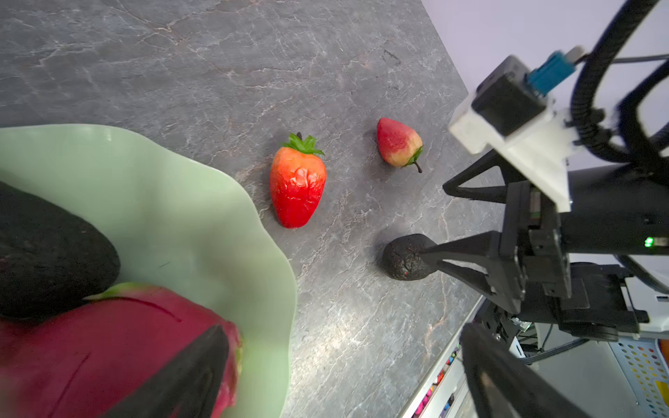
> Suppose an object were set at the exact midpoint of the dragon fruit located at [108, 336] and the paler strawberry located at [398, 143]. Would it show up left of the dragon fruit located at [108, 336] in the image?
no
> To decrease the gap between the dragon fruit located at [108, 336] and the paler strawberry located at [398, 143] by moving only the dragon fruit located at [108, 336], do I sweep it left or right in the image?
right
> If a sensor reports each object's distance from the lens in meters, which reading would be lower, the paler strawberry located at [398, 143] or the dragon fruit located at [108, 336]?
the dragon fruit
